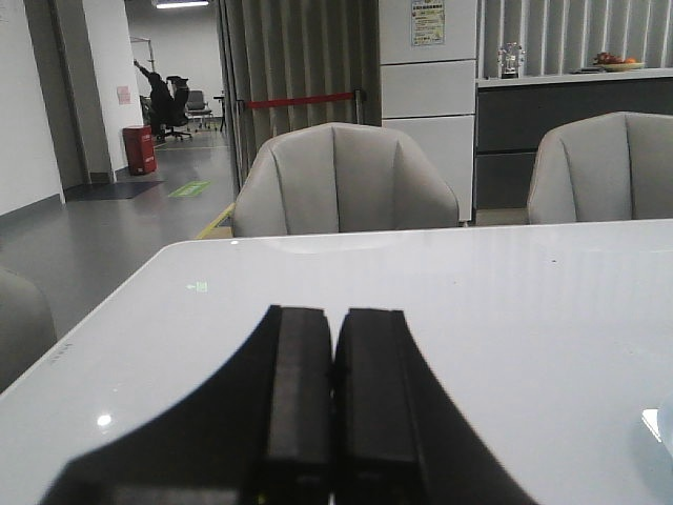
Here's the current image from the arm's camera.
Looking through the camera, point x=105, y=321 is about 631mm away.
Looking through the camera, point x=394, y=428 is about 77mm away.
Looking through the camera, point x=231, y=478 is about 63mm away.
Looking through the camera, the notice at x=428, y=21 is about 3099mm away.
